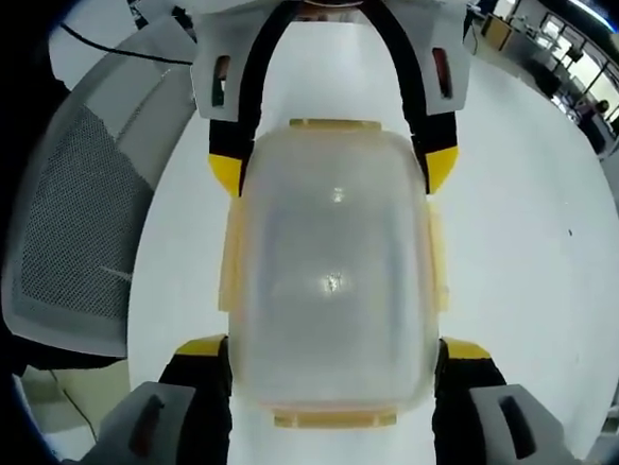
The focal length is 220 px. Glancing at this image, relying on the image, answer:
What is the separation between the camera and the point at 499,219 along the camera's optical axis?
0.181m

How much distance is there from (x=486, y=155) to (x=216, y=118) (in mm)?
298

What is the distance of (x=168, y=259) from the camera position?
0.188 metres

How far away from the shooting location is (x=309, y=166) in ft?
0.401

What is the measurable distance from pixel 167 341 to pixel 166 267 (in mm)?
72

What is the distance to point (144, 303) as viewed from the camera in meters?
0.176

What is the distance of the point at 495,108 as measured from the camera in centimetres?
24.7

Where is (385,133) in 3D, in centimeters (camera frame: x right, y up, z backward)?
(4.7, 6.4, -12.8)

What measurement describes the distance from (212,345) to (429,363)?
0.108 meters

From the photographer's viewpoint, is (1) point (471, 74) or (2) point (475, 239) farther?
(1) point (471, 74)

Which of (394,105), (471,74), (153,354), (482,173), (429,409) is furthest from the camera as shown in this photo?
(471,74)

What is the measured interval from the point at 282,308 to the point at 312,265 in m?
0.025

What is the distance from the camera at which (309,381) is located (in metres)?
0.094

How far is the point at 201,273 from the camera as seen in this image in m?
0.182

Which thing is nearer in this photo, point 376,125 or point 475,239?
point 376,125

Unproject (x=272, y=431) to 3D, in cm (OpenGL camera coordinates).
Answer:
(-3.6, -16.7, -13.3)

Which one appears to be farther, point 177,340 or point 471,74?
point 471,74

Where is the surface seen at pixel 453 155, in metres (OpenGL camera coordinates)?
(0.075, 0.042, -0.097)

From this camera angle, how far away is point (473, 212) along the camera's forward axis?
0.608 ft

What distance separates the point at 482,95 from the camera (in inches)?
10.19

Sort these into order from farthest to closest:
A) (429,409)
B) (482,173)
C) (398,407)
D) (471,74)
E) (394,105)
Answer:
(471,74), (394,105), (482,173), (429,409), (398,407)

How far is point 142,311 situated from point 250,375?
160mm
